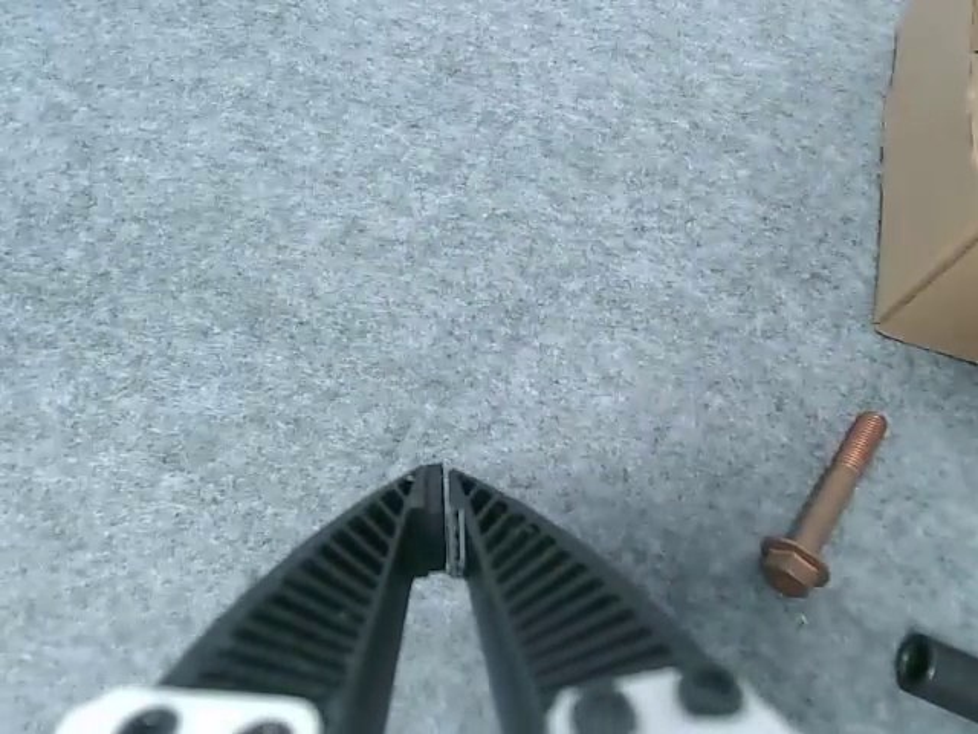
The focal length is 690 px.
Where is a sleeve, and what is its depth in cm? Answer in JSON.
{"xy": [934, 675], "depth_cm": 19.7}
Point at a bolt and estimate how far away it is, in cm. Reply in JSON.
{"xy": [821, 503], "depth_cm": 22.4}
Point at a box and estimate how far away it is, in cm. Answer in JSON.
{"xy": [934, 168], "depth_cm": 24.8}
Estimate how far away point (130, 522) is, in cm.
21.4
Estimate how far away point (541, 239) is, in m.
0.271
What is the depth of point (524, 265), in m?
0.265
